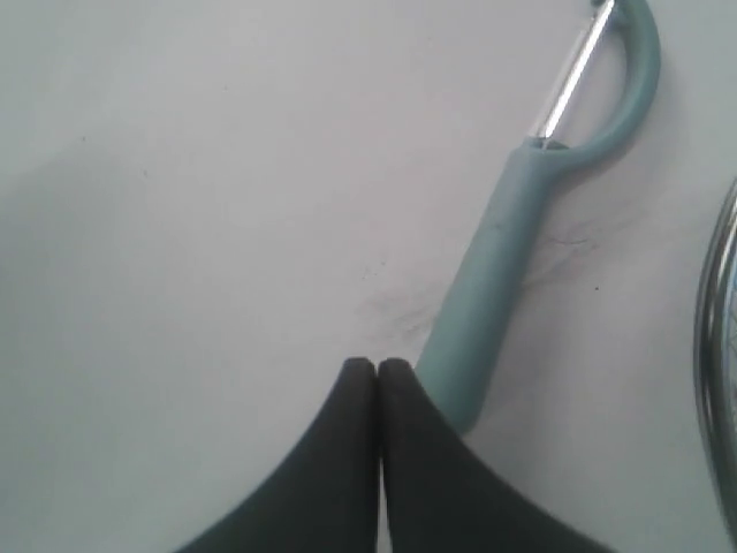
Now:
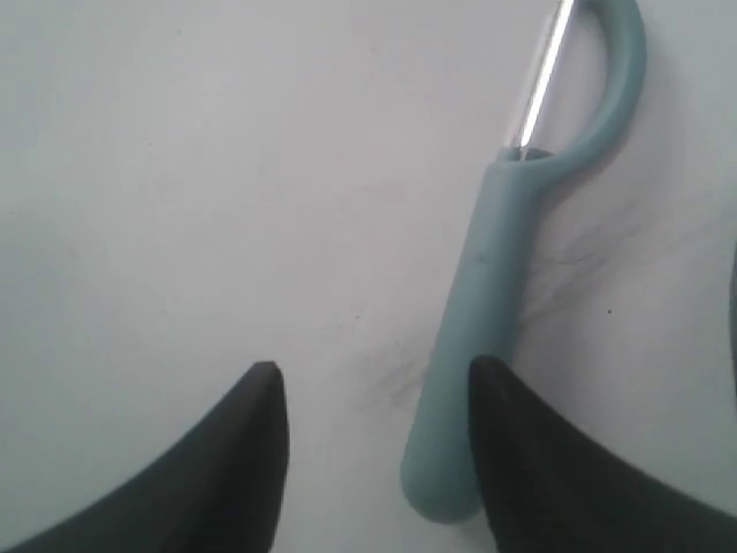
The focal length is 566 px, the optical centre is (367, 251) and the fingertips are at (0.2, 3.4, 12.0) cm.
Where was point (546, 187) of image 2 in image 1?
[560, 174]
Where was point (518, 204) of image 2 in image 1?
[535, 185]
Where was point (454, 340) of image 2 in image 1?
[466, 290]
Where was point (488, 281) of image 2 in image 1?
[502, 245]
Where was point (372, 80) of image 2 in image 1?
[422, 62]
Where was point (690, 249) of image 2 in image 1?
[672, 245]
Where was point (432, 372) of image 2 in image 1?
[442, 317]
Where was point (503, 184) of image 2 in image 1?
[525, 167]
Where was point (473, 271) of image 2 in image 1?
[491, 235]
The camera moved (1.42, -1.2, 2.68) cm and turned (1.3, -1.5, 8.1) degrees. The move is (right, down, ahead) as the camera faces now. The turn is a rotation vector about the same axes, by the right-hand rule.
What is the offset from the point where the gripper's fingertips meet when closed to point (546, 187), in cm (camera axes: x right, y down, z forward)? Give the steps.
Match in image 1: (560, 174)
Lens distortion: small
Without the rotation = (560, 174) rotated by (-1.3, 1.5, -8.1) degrees = (564, 159)
Parallax in y = 159 − 187 = -28 px
Pixels from centre = 159 − 251 = -92 px
Depth = (focal length × move down − pixels from centre × move ahead) ÷ parallax = (566 × (-1.2) − (-92) × 2.68) ÷ (-28) = (-679.2 − (-246.56)) ÷ (-28) = -432.64 ÷ (-28) = 15.5 cm
Right of the camera = (x − centre x) × depth ÷ focal length = (546 − 367) × 15.5 ÷ 566 = 4.9 cm
Down from the camera = (y − centre y) × depth ÷ focal length = (187 − 251) × 15.5 ÷ 566 = -1.8 cm
From the fingertips = (right, down, depth) − fingertips = (4.9, -1.8, 15.5) − (0.2, 3.4, 12.0) = (4.7, -5.2, 3.5) cm
Between the fingers? no
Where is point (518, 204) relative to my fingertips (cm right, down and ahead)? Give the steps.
Match in image 1: (535, 185)
Lens distortion: small
Without the rotation = (535, 185) rotated by (-1.3, 1.5, -8.1) degrees = (541, 173)
Parallax in y = 173 − 204 = -31 px
Pixels from centre = 173 − 251 = -78 px
Depth = (focal length × move down − pixels from centre × move ahead) ÷ parallax = (566 × (-1.2) − (-78) × 2.68) ÷ (-31) = (-679.2 − (-209.04)) ÷ (-31) = -470.16 ÷ (-31) = 15.2 cm
Right of the camera = (x − centre x) × depth ÷ focal length = (518 − 367) × 15.2 ÷ 566 = 4.1 cm
Down from the camera = (y − centre y) × depth ÷ focal length = (204 − 251) × 15.2 ÷ 566 = -1.3 cm
From the fingertips = (right, down, depth) − fingertips = (4.1, -1.3, 15.2) − (0.2, 3.4, 12.0) = (3.9, -4.7, 3.2) cm
Between the fingers? no
